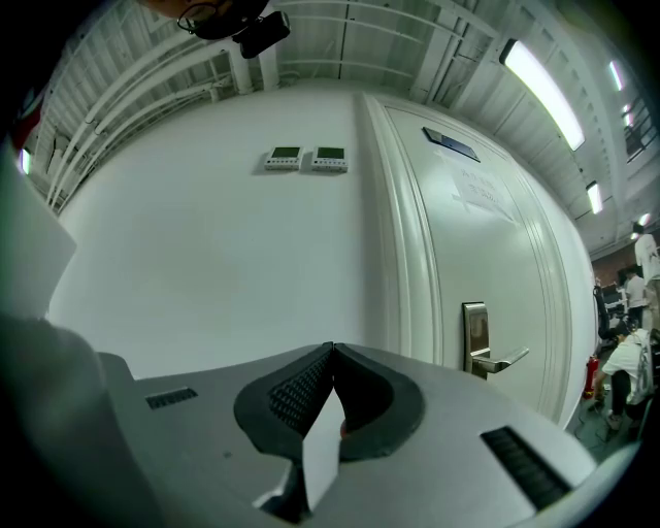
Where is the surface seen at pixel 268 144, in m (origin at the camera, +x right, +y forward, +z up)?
(-0.183, 0.368, 0.344)

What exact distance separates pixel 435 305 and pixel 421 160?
17.53 inches

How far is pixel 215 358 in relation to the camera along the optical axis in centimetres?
19.9

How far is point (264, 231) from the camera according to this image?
27.7 cm

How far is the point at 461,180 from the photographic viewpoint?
0.398 metres

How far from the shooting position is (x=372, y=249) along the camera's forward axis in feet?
0.926

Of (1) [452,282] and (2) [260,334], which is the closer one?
(2) [260,334]

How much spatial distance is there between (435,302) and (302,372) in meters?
0.291

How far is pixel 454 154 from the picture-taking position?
459mm

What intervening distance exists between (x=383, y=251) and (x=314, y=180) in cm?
21.8

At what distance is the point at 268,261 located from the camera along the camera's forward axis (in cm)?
26.0

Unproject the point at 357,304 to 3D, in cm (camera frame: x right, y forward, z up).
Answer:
(4.1, 24.8, -6.7)

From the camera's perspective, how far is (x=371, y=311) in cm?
24.6

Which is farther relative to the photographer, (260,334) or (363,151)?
(363,151)

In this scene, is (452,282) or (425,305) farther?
(452,282)

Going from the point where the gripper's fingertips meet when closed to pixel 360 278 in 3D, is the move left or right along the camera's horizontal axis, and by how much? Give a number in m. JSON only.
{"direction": "right", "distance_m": 0.055}

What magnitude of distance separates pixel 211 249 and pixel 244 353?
0.201 metres

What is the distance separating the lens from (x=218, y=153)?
0.352 metres

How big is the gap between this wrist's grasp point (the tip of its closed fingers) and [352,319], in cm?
14.4

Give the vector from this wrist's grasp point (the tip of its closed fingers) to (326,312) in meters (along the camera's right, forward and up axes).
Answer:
(-0.002, 0.134, -0.025)

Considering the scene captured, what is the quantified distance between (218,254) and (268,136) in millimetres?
397

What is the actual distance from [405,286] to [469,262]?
0.224 m

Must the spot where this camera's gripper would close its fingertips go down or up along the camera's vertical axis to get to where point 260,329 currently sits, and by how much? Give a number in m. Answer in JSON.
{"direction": "down", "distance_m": 0.051}

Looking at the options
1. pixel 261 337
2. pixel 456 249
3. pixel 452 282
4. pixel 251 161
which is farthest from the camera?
pixel 251 161

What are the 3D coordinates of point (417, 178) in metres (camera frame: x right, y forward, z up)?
(0.235, 0.368, 0.234)

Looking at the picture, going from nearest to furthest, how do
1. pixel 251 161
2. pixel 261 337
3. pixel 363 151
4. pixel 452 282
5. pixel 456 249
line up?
pixel 261 337
pixel 452 282
pixel 456 249
pixel 251 161
pixel 363 151

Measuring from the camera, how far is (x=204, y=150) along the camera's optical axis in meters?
0.359
